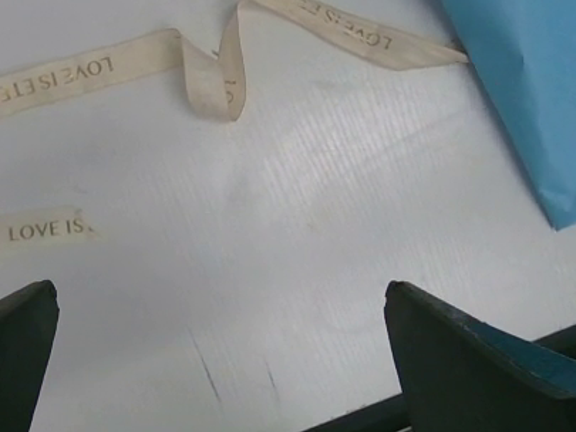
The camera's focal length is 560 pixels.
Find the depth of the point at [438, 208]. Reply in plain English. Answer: The depth of the point at [438, 208] is 0.418 m.
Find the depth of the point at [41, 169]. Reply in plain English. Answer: The depth of the point at [41, 169] is 0.371 m.
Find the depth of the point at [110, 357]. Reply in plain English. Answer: The depth of the point at [110, 357] is 0.386 m.
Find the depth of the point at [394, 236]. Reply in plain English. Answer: The depth of the point at [394, 236] is 0.414 m.
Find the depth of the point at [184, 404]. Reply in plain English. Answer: The depth of the point at [184, 404] is 0.396 m.
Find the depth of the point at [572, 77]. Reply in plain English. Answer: The depth of the point at [572, 77] is 0.365 m.
